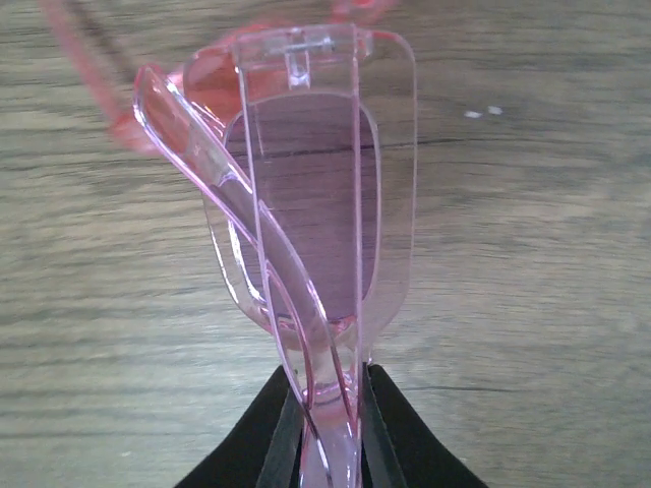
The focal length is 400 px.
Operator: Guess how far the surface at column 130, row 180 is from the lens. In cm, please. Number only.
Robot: 16.1
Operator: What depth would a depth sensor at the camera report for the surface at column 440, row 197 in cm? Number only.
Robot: 15.6
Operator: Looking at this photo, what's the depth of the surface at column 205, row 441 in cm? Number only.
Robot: 18.4
